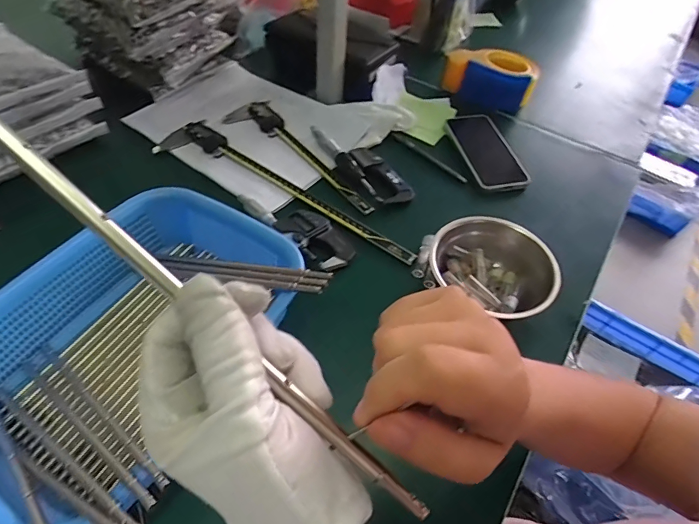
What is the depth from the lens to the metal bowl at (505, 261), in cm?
46.9
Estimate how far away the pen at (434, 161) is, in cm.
61.3
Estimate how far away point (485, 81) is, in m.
0.688
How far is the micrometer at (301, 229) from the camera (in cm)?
51.4
